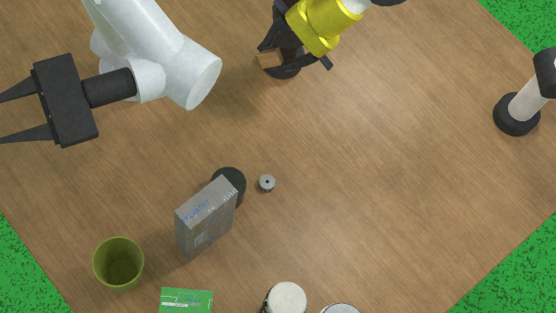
> Tell me the distance from the viewpoint to the jar @ x=282, y=308. Answer in a sentence.
It's about 104.6 cm away.
> What's the camera's distance to pixel x=143, y=11? Answer in a sentence.
Its depth is about 96.0 cm.
> What's the length of the vector from the jar @ x=282, y=308 to the block @ x=270, y=58? Tell me briefly.
About 38.4 cm, straight-line.
> I need to know if the box @ x=205, y=217 is closer than 200 cm to the camera.
yep
> Estimate how far from the lens the block @ x=270, y=58 is. Tell me briefly.
Looks like 110.6 cm.
> Quick check: how far is the box @ x=205, y=217 from pixel x=305, y=14? Tell me briefly.
Best guess: 32.8 cm.
> What depth would a depth sensor at the camera report for pixel x=555, y=97? Answer in a sentence.
I'd say 122.7 cm.
